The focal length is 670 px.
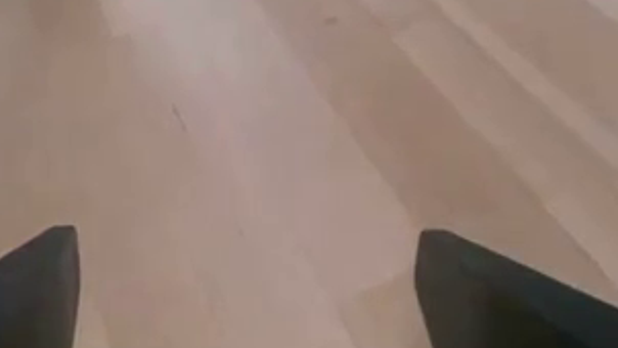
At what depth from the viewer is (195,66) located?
0.391 meters

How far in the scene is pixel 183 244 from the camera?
31.2cm

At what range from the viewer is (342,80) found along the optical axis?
0.366 meters

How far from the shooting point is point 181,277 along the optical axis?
0.299m

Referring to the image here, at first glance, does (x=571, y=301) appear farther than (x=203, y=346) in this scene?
No

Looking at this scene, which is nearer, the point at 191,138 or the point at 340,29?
the point at 191,138

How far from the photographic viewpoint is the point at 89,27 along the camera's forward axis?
0.436 metres

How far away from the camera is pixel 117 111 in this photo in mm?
378

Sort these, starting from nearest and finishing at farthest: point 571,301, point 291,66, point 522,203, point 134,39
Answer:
1. point 571,301
2. point 522,203
3. point 291,66
4. point 134,39

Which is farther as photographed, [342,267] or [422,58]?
[422,58]

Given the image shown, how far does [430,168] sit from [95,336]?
169 millimetres

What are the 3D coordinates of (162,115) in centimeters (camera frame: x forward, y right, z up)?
(37.1, -8.4, 3.3)

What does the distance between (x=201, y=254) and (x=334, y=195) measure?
0.222 feet

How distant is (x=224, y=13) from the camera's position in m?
0.420

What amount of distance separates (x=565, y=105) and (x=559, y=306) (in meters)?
0.267

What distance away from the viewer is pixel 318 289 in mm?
283

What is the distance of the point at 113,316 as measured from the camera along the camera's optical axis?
0.291m

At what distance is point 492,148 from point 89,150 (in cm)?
21.0

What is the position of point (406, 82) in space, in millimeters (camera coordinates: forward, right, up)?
(357, 48, 48)

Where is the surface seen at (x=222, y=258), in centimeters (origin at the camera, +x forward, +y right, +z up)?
(30.2, -4.0, -3.8)

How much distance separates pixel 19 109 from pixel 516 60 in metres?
0.287

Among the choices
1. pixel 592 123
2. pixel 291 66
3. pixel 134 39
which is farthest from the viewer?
pixel 134 39

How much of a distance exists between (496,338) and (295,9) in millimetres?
343
